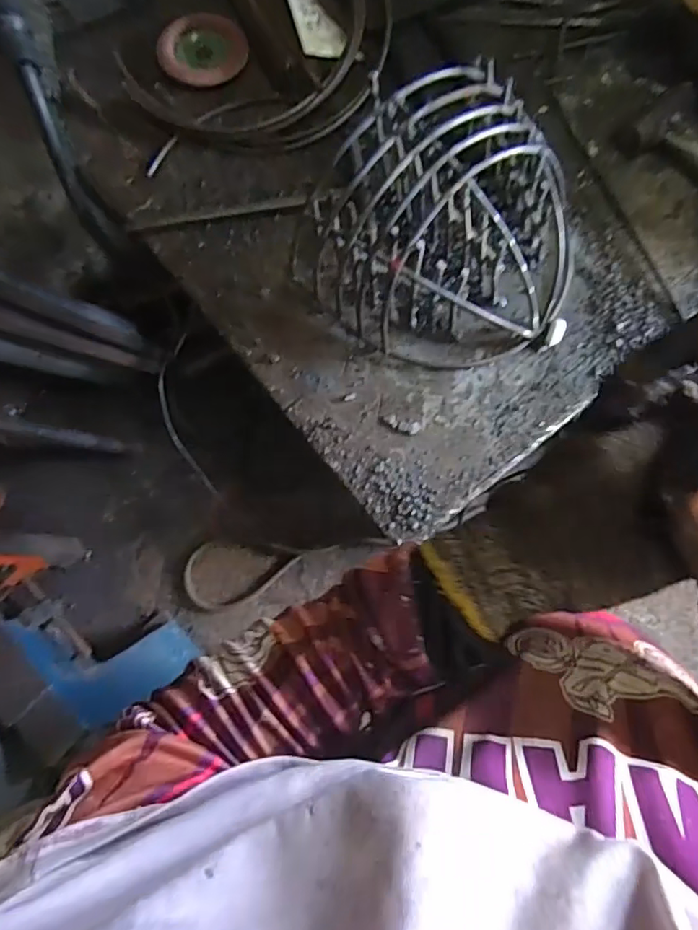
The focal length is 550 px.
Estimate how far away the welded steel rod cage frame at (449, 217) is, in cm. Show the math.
Endpoints: (443, 66), (443, 371)
True size ≈ 24.1 cm
Apparent size = 371 - 66 = 305 px
Distance from the camera = focal length × true size / apparent size = 550 × 24.1 / 305 = 43.5 cm
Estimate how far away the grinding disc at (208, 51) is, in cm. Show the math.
Endpoints: (155, 51), (249, 51)
True size ≈ 9.0 cm
Apparent size = 249 - 155 = 94 px
Distance from the camera = focal length × true size / apparent size = 550 × 9.0 / 94 = 52.7 cm
